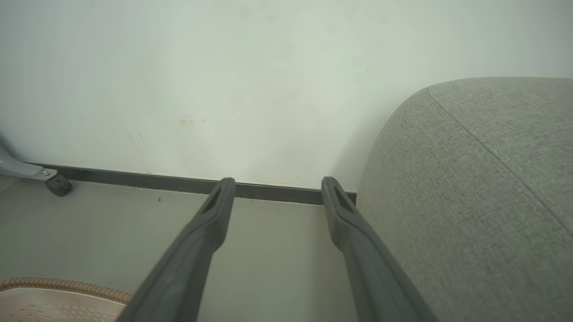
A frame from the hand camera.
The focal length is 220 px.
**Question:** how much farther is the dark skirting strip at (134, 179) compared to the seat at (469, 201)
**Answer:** About 425 millimetres

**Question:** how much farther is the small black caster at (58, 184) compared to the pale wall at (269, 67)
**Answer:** About 206 millimetres

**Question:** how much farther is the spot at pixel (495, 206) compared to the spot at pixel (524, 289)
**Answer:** About 29 millimetres

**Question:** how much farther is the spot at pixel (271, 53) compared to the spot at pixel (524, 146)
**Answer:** About 193 millimetres

